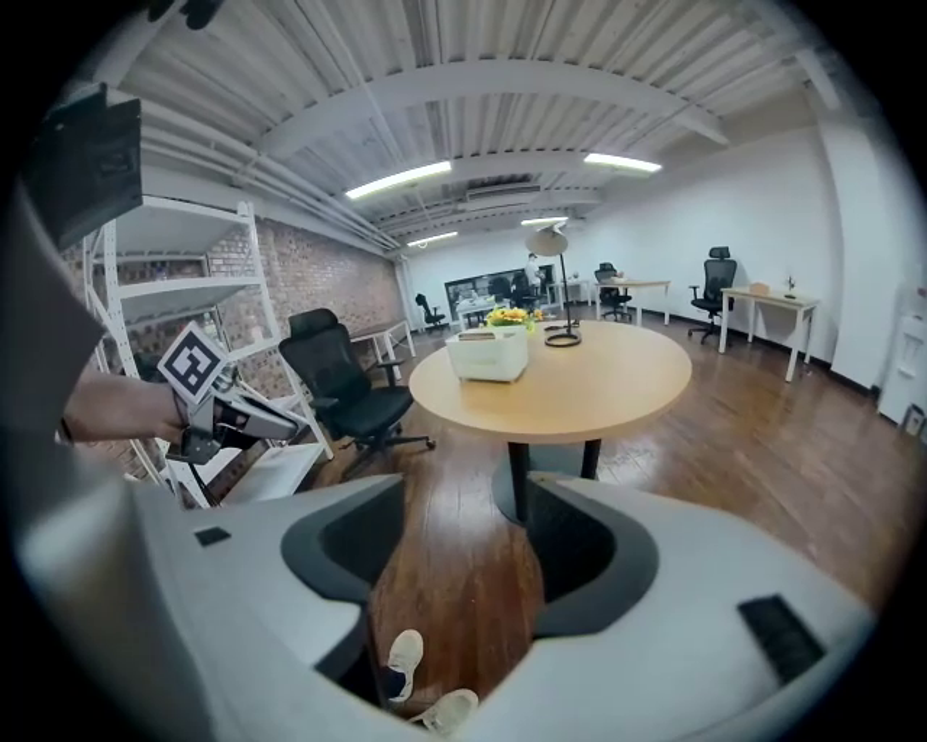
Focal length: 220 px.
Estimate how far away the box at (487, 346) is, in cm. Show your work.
True size ≈ 13.7 cm
Opposite edges: (485, 326), (491, 379)
Size in pixels = sqrt((491 - 485)^2 + (379 - 326)^2) = 53 px
Distance = focal length * true size / size in pixels = 220 * 13.7 / 53 = 56.9 cm
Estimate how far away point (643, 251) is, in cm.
313.4
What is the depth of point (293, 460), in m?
1.281
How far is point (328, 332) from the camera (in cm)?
137.3
